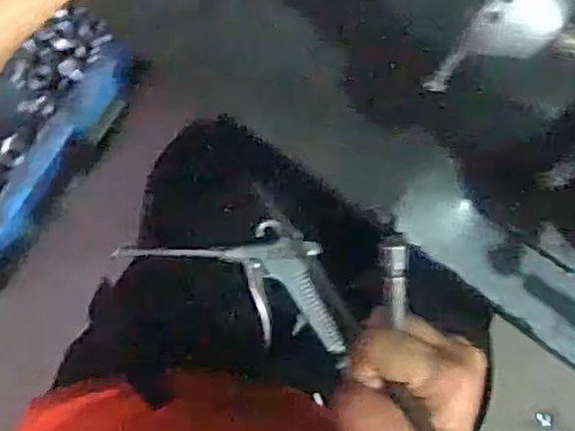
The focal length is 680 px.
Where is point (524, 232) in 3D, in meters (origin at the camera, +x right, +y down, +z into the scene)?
(0.163, 0.012, 0.476)

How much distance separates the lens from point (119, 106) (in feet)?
2.176

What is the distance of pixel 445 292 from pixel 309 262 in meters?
0.118

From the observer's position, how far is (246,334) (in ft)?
1.916

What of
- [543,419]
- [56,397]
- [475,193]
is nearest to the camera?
[475,193]

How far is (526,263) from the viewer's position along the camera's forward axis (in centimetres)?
48.1

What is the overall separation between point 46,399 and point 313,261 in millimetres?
246

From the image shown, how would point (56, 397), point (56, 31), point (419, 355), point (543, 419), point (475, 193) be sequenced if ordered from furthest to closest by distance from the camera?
point (543, 419), point (56, 31), point (56, 397), point (475, 193), point (419, 355)

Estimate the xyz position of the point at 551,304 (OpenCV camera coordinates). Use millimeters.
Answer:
(186, 62, 486)

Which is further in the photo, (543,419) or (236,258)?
(543,419)

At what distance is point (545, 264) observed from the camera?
481 mm

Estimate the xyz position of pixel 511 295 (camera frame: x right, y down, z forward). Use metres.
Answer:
(0.157, 0.056, 0.485)

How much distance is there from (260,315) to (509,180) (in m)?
0.235

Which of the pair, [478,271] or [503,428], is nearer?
[478,271]

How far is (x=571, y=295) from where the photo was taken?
0.485 m

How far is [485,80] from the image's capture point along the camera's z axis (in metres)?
0.452

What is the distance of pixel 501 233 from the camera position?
1.564 ft

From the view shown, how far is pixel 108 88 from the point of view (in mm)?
643

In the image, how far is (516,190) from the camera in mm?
468

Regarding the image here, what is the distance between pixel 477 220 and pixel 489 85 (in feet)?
0.304

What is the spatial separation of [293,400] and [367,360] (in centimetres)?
17.5

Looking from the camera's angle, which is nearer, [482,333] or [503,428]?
[482,333]

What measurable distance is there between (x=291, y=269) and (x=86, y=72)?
26.8 cm
